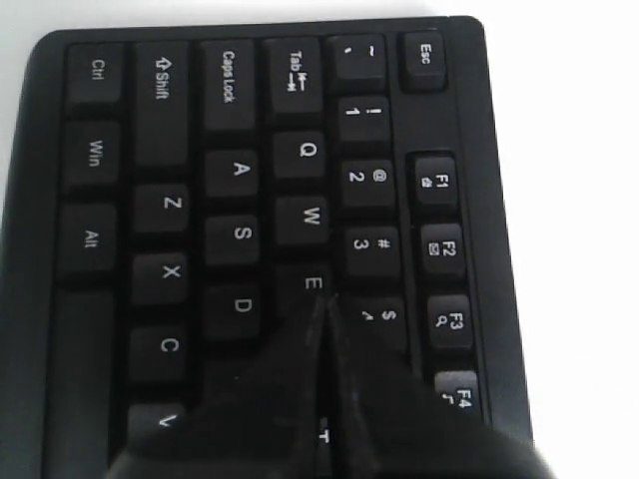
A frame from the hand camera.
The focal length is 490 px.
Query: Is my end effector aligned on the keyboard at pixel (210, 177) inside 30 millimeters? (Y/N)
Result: N
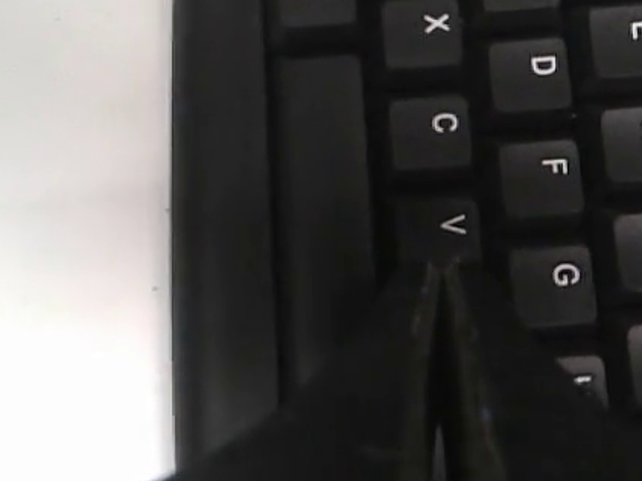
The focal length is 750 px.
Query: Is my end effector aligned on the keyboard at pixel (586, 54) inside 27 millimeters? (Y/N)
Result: N
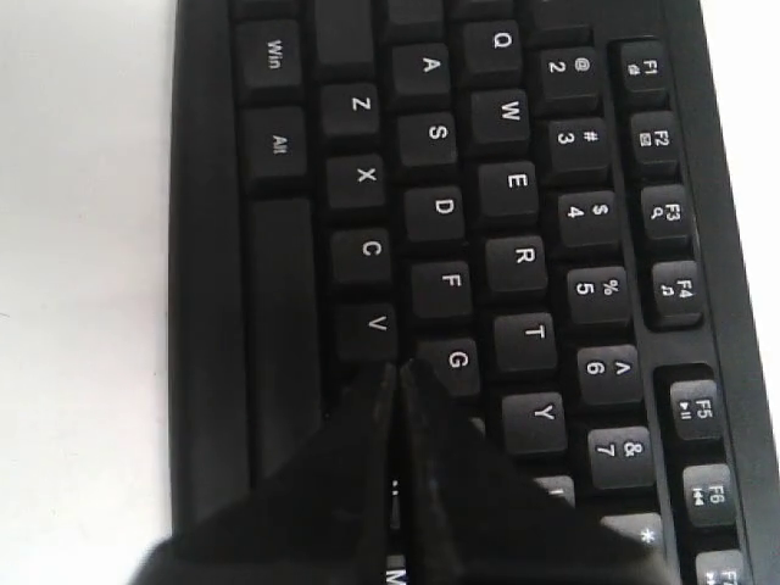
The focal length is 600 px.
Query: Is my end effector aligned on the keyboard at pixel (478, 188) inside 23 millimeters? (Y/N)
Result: N
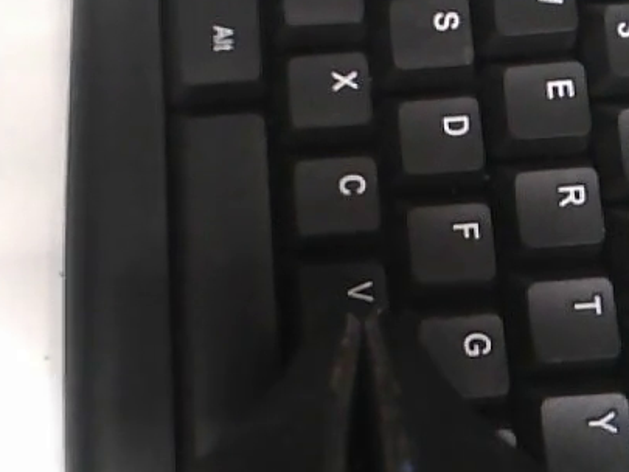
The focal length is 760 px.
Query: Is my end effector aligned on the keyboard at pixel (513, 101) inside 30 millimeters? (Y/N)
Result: N
